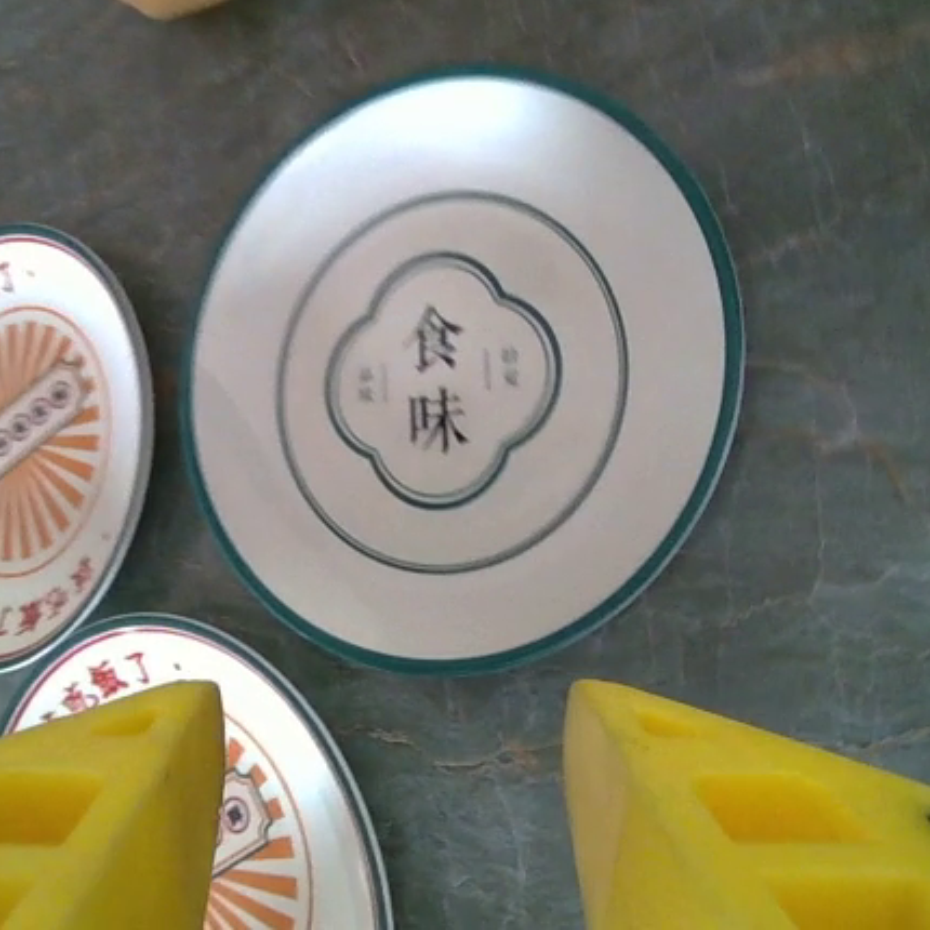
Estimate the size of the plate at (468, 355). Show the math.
Real size ~ 17.3 cm
Opposite edges: (392, 667), (539, 80)
Size in the image = sqrt((539 - 392)**2 + (667 - 80)**2) = 605 px
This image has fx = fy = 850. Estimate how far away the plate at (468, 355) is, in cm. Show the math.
Distance = focal length * real size / size in the image = 850 * 17.3 / 605 = 24.3 cm
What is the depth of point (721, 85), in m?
0.24
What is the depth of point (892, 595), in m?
0.20
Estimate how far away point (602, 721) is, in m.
0.08
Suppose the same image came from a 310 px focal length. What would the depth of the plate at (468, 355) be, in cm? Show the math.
Distance = focal length * real size / size in the image = 310 * 17.3 / 605 = 8.9 cm
